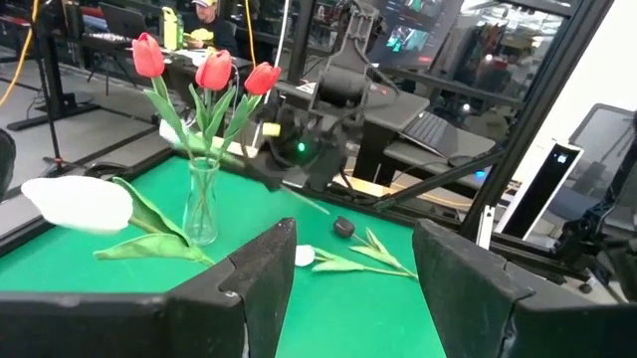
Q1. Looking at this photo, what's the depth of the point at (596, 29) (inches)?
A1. It's about 20.9 in away.

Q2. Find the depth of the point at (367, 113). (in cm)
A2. Close to 100.3 cm.

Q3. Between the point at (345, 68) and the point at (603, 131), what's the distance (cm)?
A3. roughly 239.4 cm

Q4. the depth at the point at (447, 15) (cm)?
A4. It's 117.3 cm away.

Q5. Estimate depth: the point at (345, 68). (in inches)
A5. The camera is 18.3 in from the point at (345, 68).

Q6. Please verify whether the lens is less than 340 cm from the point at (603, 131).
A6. Yes

